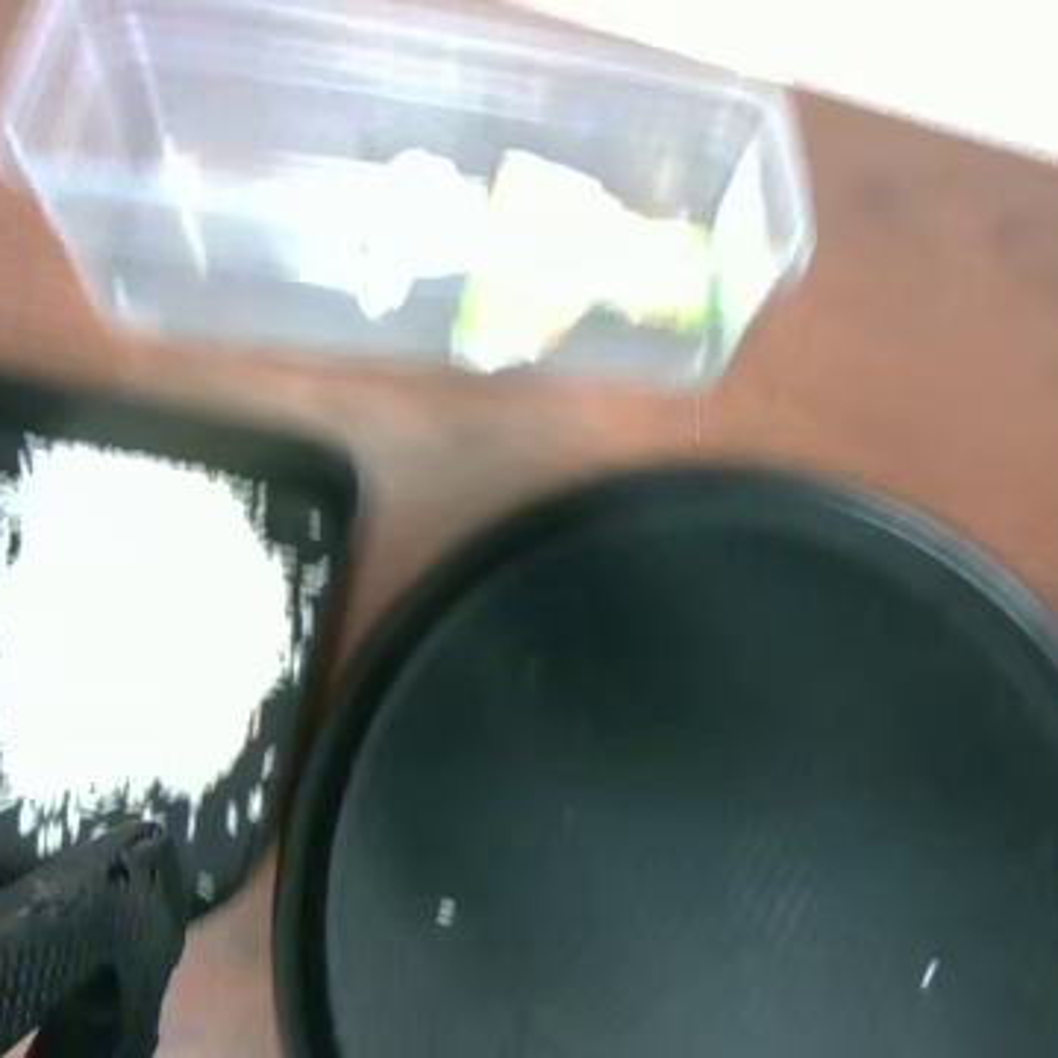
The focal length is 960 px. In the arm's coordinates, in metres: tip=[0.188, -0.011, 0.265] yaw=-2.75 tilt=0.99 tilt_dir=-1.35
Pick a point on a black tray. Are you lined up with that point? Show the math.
Black tray: at (724, 768)
Where the gripper would land if lowered straight down: (436, 1004)
Gap right in the image ≈ 0.107 m
Gap up in the image ≈ 0.090 m
Image right, in the arm's axes = (cos(yaw), sin(yaw)) = (cos(-2.75), sin(-2.75)) = (-0.924, -0.382)
Image up, in the arm's axes = (-sin(yaw), cos(yaw)) = (0.382, -0.924)
Move = gap right × image right + gap up × image up = 0.107 × (-0.924, -0.382) + 0.090 × (0.382, -0.924) = (-0.064, -0.124) m
New position = tip + move = (0.188, -0.011) + (-0.064, -0.124) = (0.124, -0.135) m
Length of the move = √((-0.064)² + (-0.124)²) = 0.140 m
Lined up (within 0.02 m)? 0.140 ≥ 0.02, so no
